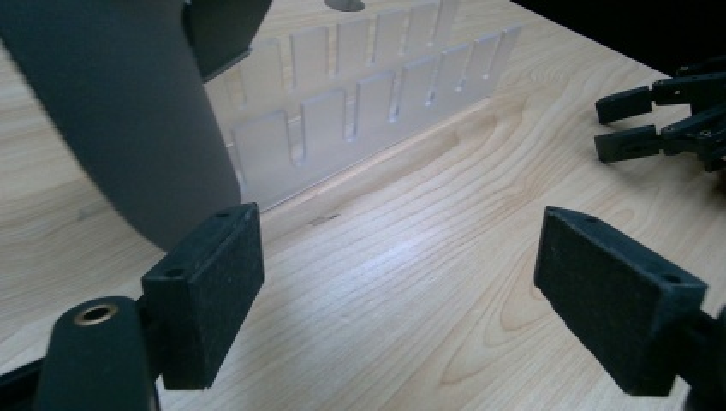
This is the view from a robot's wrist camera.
| depth to point (658, 89) | 12 inches |
| point (124, 242) range from camera | 8 inches |
| point (583, 175) compared to point (67, 213), nearer | point (67, 213) |
| larger camera distance point (425, 281) or point (574, 137) | point (574, 137) |
| point (333, 122) z distance from camera | 8 inches |
